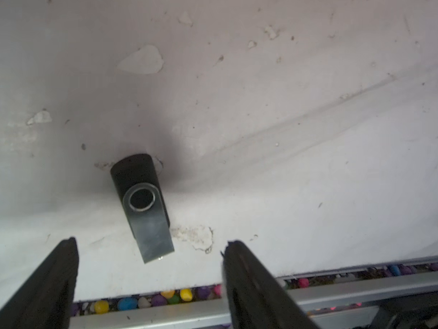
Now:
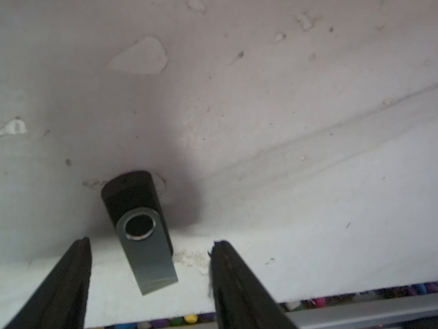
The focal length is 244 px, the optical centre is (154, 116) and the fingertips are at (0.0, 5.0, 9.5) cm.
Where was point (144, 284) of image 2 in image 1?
[145, 252]
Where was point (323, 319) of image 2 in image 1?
[306, 296]
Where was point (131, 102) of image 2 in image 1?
[134, 97]
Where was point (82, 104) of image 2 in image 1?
[95, 98]
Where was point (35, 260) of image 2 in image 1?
[53, 232]
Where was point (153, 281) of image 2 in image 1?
[154, 250]
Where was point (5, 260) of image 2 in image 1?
[27, 231]
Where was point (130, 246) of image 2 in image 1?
[134, 217]
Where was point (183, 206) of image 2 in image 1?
[178, 185]
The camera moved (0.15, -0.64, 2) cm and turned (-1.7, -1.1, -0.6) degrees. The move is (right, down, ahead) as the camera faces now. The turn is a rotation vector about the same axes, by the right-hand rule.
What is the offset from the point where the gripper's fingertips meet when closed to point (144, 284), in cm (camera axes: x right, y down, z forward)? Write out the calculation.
Match in image 1: (145, 252)
Lens distortion: small
Corrected for the turn = (145, 252) rotated by (1.7, 1.1, 0.6) degrees = (148, 243)
Parallax in y = 243 - 284 = -41 px
Pixels from centre = 243 - 116 = 127 px
Depth = (focal length * move down - pixels from centre * move ahead) / parallax = (244 * (-0.64) - 127 * 2) / (-41) = (-156.16 - 254) / (-41) = -410.16 / (-41) = 10.0 cm
Right of the camera ≈ -0.4 cm
Down from the camera ≈ 6.5 cm
Offset = (right, down, depth) - fingertips = (-0.4, 6.5, 10.0) - (0.0, 5.0, 9.5) = (-0.4, 1.5, 0.5) cm
Would closing now pinch that exact spot? maybe
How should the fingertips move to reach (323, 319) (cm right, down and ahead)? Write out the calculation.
Match in image 1: (306, 296)
Lens distortion: small
Corrected for the turn = (306, 296) rotated by (1.7, 1.1, 0.6) degrees = (307, 289)
Parallax in y = 289 - 319 = -30 px
Pixels from centre = 289 - 116 = 173 px
Depth = (focal length * move down - pixels from centre * move ahead) / parallax = (244 * (-0.64) - 173 * 2) / (-30) = (-156.16 - 346) / (-30) = -502.16 / (-30) = 16.7 cm
Right of the camera ≈ 11.6 cm
Down from the camera ≈ 13.1 cm
Offset = (right, down, depth) - fingertips = (11.6, 13.1, 16.7) - (0.0, 5.0, 9.5) = (11.6, 8.1, 7.2) cm
Would closing now pinch that exact spot? no
